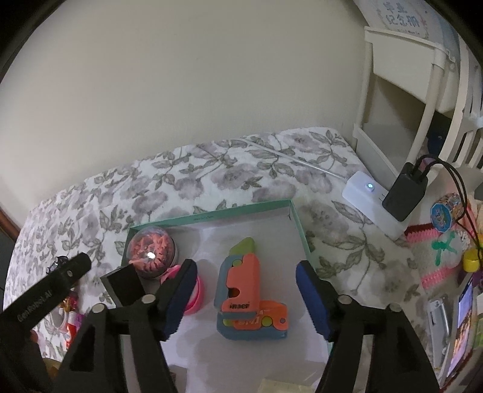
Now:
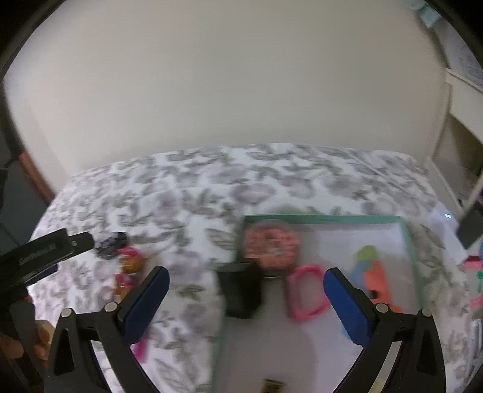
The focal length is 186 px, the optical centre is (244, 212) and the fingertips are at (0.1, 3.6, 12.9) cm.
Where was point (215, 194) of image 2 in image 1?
[121, 209]
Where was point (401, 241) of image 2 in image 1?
[293, 227]
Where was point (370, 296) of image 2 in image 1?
[227, 294]
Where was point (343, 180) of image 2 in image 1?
[234, 172]
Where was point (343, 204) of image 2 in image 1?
[230, 196]
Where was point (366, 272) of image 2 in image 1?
[232, 268]
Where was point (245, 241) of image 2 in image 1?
[130, 250]
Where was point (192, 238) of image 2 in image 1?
[105, 252]
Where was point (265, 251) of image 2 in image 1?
[143, 256]
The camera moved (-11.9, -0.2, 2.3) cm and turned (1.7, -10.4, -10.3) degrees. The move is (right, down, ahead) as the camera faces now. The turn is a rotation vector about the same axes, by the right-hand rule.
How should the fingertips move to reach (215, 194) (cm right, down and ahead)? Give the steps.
In image 1: (121, 209)
Lens distortion: too large to triangulate
Estimated depth ~ 30.6 cm
Right of the camera ~ -5.0 cm
Down from the camera ~ -3.1 cm
From the fingertips = (right, down, depth) - fingertips = (-5.0, -3.1, 30.6) - (0.1, 3.6, 12.9) = (-5.1, -6.7, 17.7) cm
Between the fingers? no
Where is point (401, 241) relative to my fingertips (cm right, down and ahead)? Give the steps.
In image 1: (293, 227)
Lens distortion: too large to triangulate
Estimated depth ~ 18.8 cm
Right of the camera ~ 21.7 cm
Down from the camera ~ 4.0 cm
From the fingertips = (right, down, depth) - fingertips = (21.7, 4.0, 18.8) - (0.1, 3.6, 12.9) = (21.6, 0.4, 5.9) cm
Between the fingers? no
